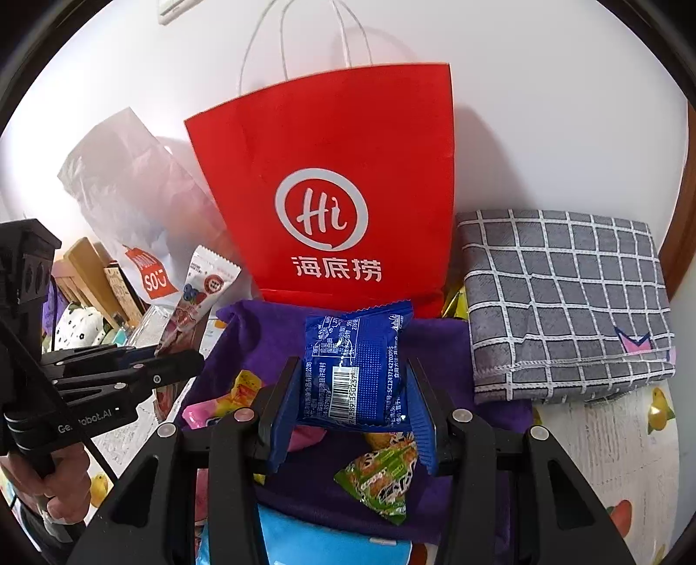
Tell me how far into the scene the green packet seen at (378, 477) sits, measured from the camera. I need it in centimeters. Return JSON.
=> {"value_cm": 15.2}
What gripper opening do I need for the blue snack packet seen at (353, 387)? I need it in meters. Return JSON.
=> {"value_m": 0.041}
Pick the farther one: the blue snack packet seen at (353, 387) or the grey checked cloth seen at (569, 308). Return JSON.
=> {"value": "grey checked cloth"}
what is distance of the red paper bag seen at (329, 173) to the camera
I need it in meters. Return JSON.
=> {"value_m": 0.194}
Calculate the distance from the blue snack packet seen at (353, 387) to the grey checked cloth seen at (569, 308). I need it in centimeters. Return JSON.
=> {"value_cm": 26.1}
